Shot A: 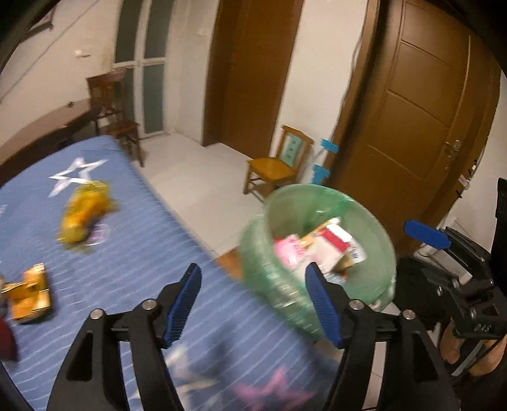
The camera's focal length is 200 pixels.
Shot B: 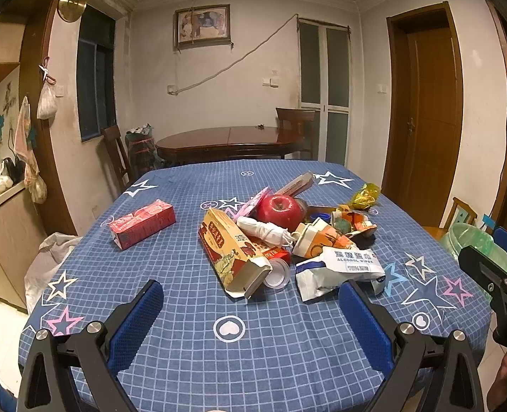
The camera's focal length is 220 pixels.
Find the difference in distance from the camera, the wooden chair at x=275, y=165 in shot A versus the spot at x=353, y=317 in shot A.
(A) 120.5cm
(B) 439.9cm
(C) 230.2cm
A
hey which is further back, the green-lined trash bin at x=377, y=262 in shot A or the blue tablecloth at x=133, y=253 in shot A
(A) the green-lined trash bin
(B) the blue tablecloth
A
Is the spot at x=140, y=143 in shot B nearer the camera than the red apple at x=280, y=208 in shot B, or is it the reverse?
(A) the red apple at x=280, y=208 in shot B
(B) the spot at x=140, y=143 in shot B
A
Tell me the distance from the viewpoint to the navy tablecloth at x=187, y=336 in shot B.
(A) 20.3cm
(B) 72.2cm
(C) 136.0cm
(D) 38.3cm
A
